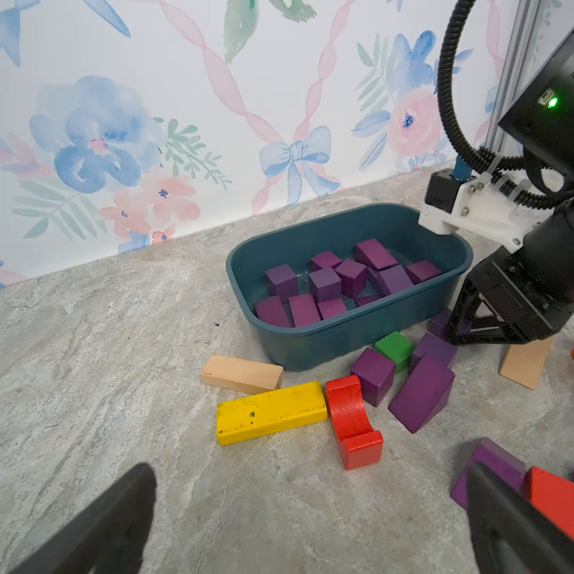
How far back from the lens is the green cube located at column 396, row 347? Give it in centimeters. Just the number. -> 30.6
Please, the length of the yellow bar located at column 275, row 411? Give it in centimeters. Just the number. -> 8.9
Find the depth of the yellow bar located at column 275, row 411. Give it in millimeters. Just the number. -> 263
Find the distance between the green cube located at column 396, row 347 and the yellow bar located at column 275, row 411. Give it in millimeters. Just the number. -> 125
